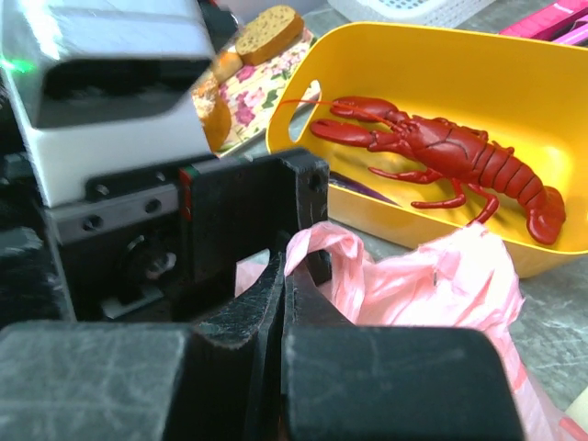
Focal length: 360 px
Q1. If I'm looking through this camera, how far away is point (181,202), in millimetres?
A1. 134

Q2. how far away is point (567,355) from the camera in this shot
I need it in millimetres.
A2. 327

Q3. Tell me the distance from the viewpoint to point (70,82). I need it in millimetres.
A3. 81

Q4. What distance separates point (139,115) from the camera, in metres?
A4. 0.112

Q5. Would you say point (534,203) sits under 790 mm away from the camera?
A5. Yep.

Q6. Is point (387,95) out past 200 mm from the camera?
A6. Yep.

